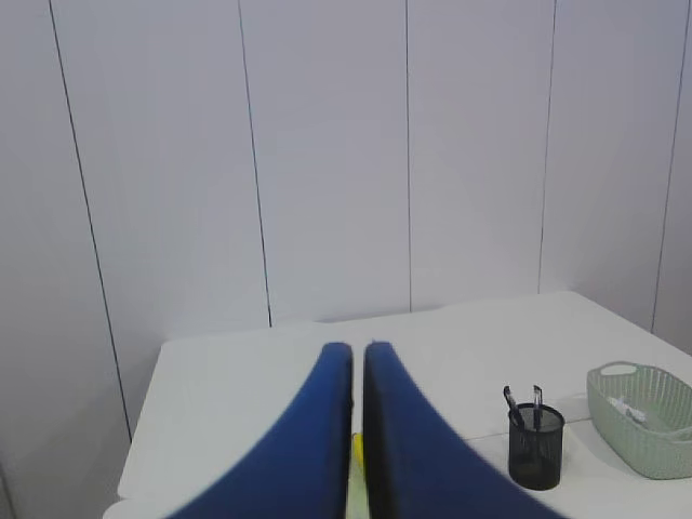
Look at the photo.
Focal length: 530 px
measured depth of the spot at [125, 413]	1.45 meters.
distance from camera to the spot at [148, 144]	1.28 meters.
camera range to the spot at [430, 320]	1.45 meters.
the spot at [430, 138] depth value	1.39 meters.
